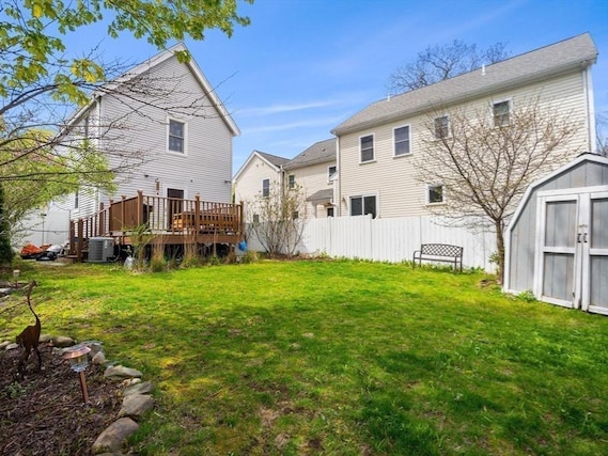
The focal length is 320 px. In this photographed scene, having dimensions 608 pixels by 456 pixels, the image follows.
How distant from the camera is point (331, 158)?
63.9 ft

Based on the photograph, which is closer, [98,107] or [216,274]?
[216,274]

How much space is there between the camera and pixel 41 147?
2.53m

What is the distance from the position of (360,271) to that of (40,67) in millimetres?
7745

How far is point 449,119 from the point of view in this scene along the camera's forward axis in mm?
11294

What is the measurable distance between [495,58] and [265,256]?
2141cm

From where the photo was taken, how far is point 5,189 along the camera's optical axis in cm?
557

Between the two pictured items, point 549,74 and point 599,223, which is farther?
point 549,74

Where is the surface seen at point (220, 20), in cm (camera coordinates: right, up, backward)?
(-86, 216, -338)

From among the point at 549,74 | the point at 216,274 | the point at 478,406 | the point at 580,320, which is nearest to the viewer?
the point at 478,406

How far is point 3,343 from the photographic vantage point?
11.0 ft

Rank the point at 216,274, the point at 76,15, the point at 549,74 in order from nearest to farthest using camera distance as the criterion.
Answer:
the point at 76,15 < the point at 216,274 < the point at 549,74

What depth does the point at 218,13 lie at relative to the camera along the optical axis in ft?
10.8

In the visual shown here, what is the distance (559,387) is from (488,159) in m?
7.88

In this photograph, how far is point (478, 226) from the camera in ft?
29.9

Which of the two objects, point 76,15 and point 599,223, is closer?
point 76,15

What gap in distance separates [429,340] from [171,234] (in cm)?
872

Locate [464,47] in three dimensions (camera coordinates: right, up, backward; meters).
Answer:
(11.23, 12.62, -22.38)

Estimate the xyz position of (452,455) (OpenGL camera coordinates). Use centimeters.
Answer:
(82, -125, -176)

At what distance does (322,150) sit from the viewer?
70.4ft

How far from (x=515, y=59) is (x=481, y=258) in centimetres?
908

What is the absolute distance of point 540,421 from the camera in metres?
2.08

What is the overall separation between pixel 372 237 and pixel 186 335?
855 cm
